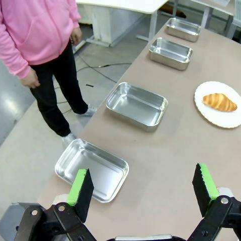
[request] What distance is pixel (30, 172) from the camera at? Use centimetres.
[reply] roughly 145.3 cm
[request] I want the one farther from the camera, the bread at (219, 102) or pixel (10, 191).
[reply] pixel (10, 191)
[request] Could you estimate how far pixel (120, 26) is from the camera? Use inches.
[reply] roughly 86.9 in
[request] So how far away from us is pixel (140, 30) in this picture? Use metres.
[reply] roughly 2.482 m
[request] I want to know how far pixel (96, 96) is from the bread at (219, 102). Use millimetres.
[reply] roughly 1402 mm
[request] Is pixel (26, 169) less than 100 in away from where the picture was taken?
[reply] yes
